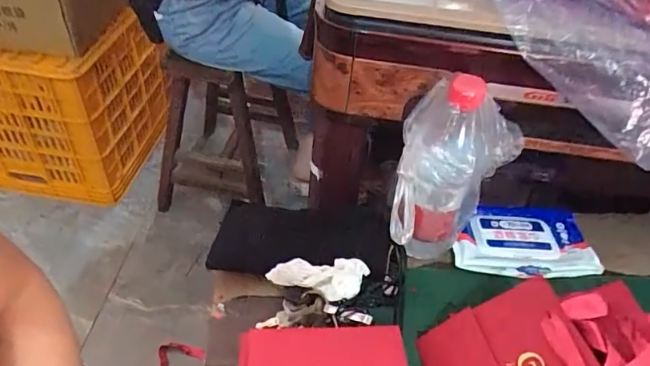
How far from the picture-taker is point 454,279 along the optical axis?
1.760 feet

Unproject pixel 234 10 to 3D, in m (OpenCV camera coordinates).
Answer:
(-0.173, -0.332, 0.878)

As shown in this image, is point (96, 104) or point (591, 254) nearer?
point (591, 254)

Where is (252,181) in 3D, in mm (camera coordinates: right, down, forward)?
(-169, -4, 1077)

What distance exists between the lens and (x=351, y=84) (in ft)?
1.517

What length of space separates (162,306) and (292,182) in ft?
1.512

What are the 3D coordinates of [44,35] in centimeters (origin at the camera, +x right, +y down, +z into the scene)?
(-58.2, -30.6, 93.5)

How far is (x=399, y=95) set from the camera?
18.41 inches

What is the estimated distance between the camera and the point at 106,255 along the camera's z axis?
1.079 metres

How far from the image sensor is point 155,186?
3.921 feet

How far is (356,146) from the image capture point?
1.851 feet

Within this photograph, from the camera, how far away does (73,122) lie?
1.024 meters

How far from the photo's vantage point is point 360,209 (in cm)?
64.3

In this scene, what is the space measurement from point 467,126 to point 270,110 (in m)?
0.934

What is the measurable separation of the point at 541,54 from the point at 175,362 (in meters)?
0.864

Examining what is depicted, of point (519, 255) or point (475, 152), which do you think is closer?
point (475, 152)

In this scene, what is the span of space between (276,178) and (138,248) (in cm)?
40.2

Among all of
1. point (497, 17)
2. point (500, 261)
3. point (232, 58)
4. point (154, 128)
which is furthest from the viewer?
point (154, 128)

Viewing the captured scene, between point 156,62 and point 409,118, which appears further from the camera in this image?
point 156,62

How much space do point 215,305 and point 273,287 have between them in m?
0.064

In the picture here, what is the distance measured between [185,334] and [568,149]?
820mm

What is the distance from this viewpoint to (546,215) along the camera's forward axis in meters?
0.597

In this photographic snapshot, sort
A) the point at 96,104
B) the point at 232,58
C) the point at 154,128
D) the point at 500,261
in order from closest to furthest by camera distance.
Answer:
the point at 500,261, the point at 232,58, the point at 96,104, the point at 154,128
